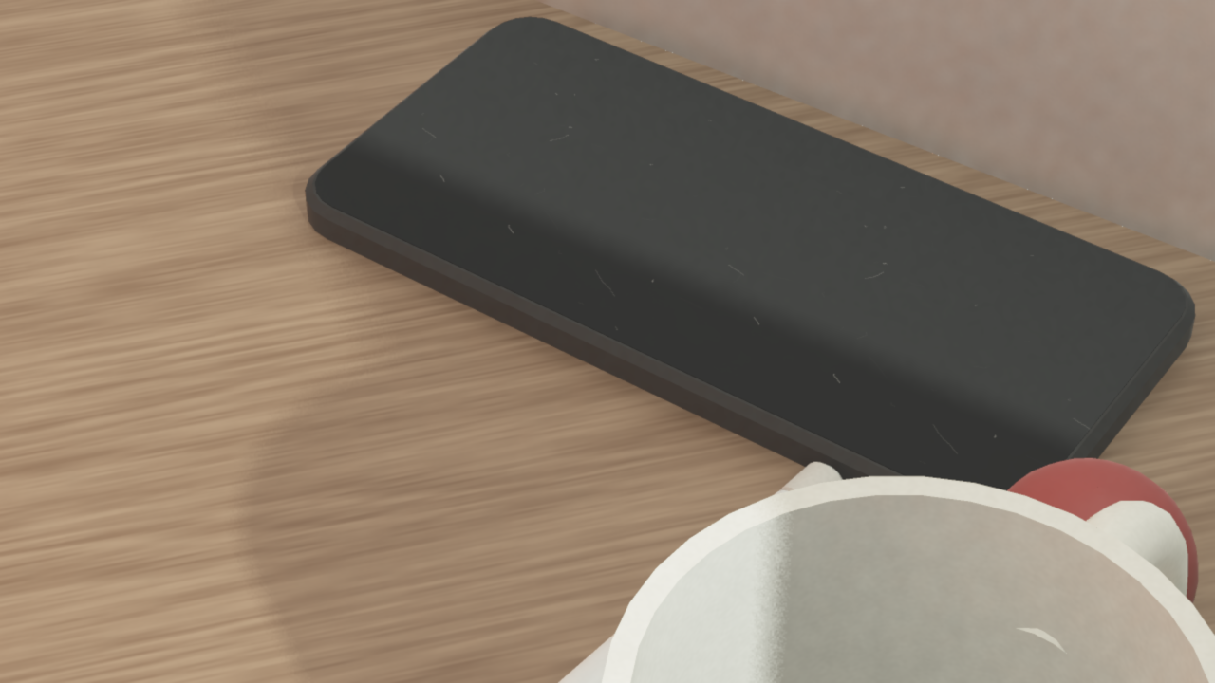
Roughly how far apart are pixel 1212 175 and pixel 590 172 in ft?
0.38

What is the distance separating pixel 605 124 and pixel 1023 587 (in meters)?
0.23

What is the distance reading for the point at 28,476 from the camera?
462 mm

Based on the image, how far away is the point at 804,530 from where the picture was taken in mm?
308

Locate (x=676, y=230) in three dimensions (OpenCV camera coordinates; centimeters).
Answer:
(1.3, -2.1, 49.8)

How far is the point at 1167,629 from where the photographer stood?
0.969 ft

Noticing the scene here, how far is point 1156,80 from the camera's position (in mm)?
487

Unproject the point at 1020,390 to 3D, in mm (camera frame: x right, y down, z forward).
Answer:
(71, 8, 466)

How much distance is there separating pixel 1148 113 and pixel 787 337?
0.263ft

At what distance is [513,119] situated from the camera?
1.712ft

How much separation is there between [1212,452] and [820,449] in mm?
69

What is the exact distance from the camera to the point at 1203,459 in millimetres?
466

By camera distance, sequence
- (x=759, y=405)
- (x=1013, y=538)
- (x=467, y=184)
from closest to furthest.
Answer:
1. (x=1013, y=538)
2. (x=759, y=405)
3. (x=467, y=184)

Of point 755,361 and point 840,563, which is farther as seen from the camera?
point 755,361

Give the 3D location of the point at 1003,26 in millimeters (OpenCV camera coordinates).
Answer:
(73, -58, 500)

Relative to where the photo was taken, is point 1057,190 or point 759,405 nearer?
point 759,405

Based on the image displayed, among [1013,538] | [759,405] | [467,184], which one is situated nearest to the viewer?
[1013,538]

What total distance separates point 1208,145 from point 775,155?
81mm

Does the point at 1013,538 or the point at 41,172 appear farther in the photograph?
the point at 41,172

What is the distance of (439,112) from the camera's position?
524 mm

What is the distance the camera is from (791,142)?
51.7 centimetres

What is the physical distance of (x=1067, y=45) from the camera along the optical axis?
49.4cm

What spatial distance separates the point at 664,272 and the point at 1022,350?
0.216ft
